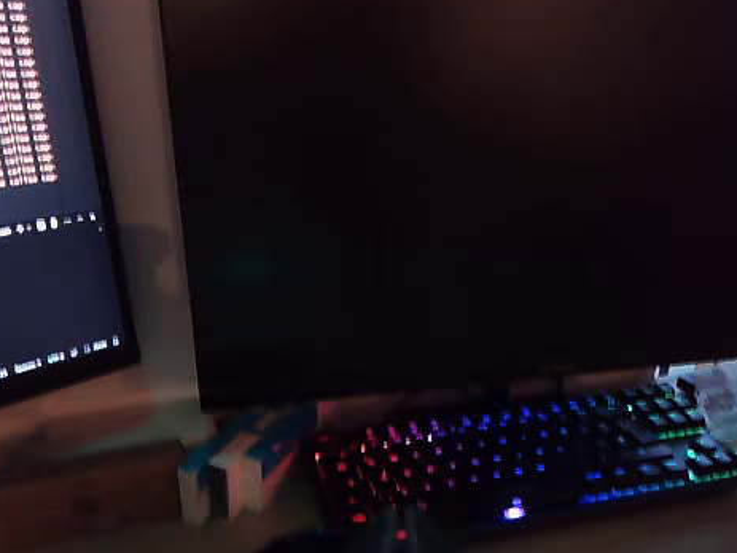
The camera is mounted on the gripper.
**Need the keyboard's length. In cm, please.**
33.4 centimeters

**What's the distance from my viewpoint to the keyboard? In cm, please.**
56.5 centimeters

